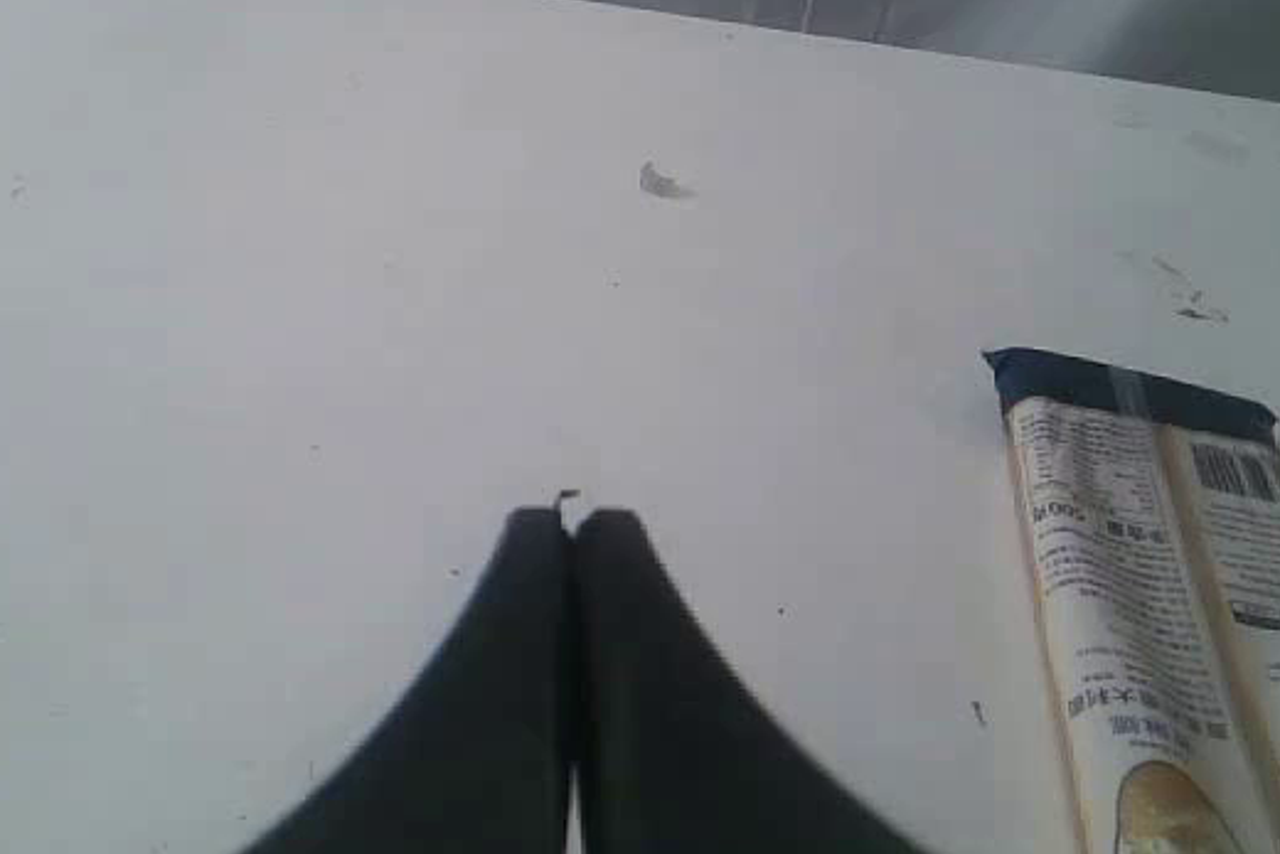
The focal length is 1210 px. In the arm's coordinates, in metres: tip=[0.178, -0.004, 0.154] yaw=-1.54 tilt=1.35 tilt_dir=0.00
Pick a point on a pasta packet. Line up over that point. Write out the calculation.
Pasta packet: pixel (1177, 650)
Where the gripper would land: below the image
Error right in the image ~ 0.183 m
Error up in the image ~ 0.130 m
Image right, in the arm's axes = (cos(yaw), sin(yaw)) = (cos(-1.54), sin(-1.54)) = (0.031, -1.000)
Image up, in the arm's axes = (-sin(yaw), cos(yaw)) = (1.000, 0.031)
Move = error right * image right + error up * image up = 0.183 * (0.031, -1.000) + 0.130 * (1.000, 0.031) = (0.136, -0.179) m
Goal = tip + move = (0.178, -0.004) + (0.136, -0.179) = (0.314, -0.183) m
Length of the move = sqrt(0.136**2 + (-0.179)**2) = 0.225 m
Lined up before moving (within 0.02 m)? 0.225 >= 0.02, so no
